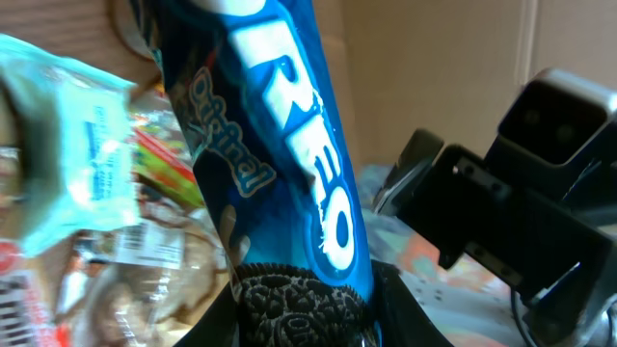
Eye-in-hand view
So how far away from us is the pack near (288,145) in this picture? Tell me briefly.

Somewhere near 69 mm.

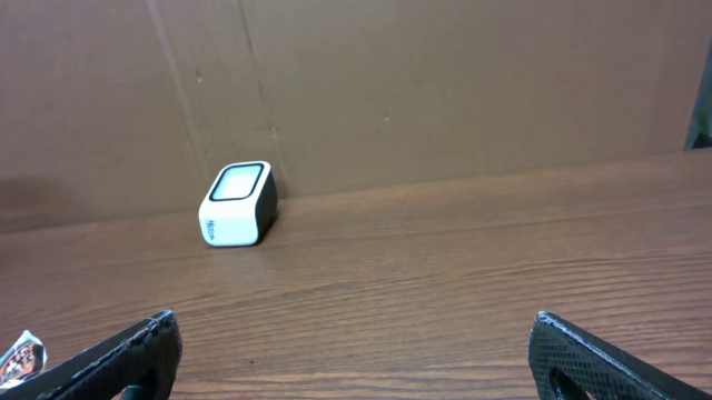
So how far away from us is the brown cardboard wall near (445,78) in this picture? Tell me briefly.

Somewhere near 560 mm.

